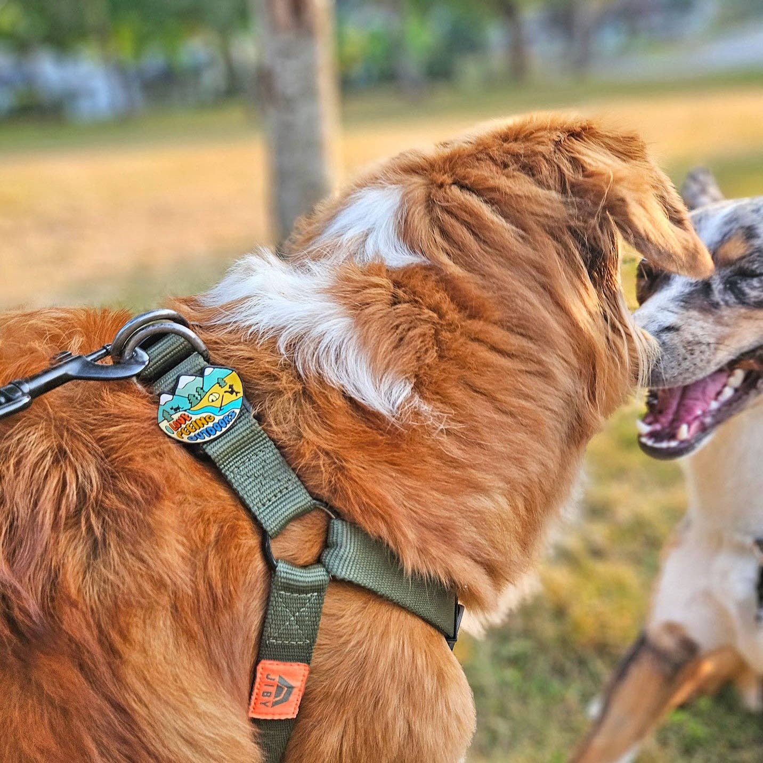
What distance separates the green nylon webbing strap near (238, 447) from the camera? Answer in cm.
Answer: 64 centimeters
Work out how far the black plastic buckle near (455, 625) is from the round dog tag near (201, 405). Answer in cm.
Answer: 20 centimeters
Guess how far the round dog tag is from the lens. Answer in cm.
Answer: 64 centimeters
What's the camera depth reading for the black plastic buckle near (455, 625)? Answer in cm.
Answer: 69 centimeters
How far away does the spot at (560, 463) sit from the point where this was shot? Answer in cm.
Answer: 72 centimeters
How far is the spot at (283, 547) from me, looking through this camera? Answer in cm.
Answer: 64 centimeters
